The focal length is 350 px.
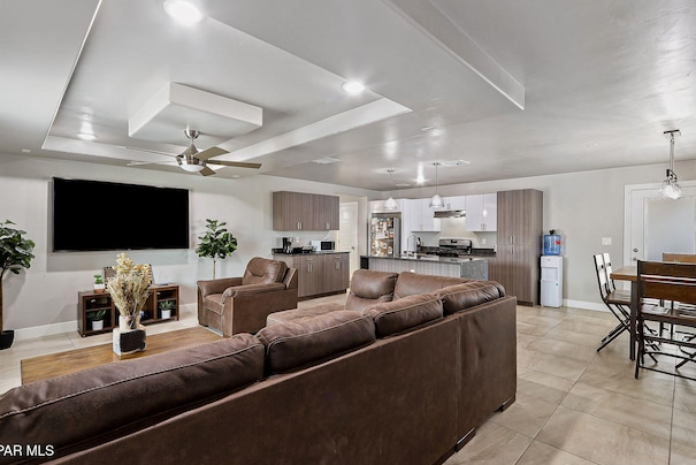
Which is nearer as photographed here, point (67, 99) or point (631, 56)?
point (631, 56)

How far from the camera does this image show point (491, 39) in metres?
2.00

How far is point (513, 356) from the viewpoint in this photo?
8.85ft

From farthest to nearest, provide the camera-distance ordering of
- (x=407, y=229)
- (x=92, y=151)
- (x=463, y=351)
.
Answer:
(x=407, y=229)
(x=92, y=151)
(x=463, y=351)

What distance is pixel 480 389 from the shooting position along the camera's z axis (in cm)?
230

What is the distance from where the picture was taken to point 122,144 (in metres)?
4.39

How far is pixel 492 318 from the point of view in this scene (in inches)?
95.3

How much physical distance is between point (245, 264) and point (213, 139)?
320 cm

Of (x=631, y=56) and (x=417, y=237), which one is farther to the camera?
(x=417, y=237)

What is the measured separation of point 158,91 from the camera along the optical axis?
2.75 metres

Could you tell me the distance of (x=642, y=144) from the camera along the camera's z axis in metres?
4.23

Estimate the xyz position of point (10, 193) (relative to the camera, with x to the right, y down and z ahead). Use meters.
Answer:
(-4.17, -0.48, 4.27)

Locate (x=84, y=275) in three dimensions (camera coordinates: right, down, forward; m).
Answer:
(-3.65, 0.60, 4.80)

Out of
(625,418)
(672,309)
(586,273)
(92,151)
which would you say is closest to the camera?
(625,418)

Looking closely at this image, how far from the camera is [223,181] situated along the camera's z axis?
616cm

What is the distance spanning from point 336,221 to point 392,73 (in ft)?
18.8

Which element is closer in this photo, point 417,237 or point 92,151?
point 92,151

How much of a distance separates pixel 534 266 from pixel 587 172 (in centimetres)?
182

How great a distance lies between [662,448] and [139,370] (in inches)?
116

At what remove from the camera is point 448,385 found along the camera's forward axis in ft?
6.57

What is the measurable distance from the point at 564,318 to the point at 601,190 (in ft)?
7.40

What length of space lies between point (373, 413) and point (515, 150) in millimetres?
4061

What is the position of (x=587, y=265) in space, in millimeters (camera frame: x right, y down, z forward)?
(4057, 554, 6059)
